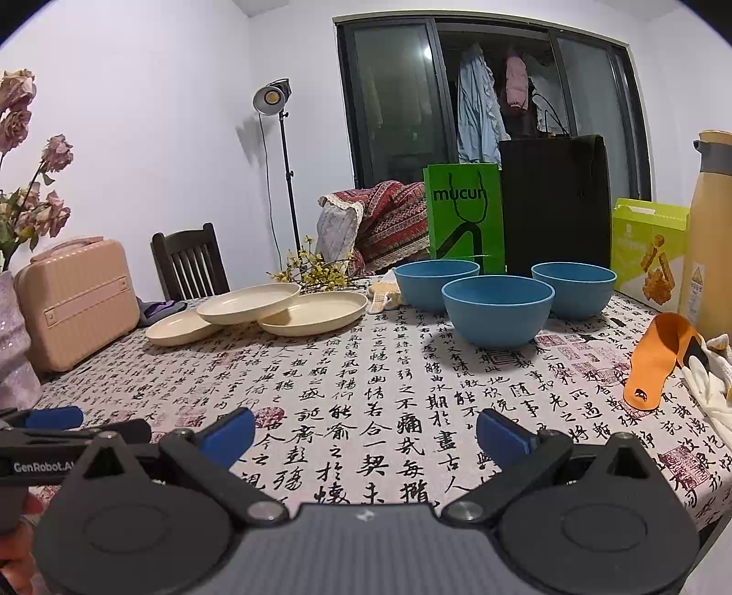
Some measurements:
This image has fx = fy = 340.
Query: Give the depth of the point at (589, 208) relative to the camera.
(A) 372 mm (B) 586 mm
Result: (B)
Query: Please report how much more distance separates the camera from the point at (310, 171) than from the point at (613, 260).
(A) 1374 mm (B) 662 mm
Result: (A)
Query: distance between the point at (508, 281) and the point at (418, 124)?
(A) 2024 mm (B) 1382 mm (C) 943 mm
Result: (A)
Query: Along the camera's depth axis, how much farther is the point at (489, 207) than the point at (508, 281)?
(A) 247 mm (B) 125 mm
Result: (A)
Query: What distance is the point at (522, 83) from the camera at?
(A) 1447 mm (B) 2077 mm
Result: (B)
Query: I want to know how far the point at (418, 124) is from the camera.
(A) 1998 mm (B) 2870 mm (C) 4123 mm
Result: (A)
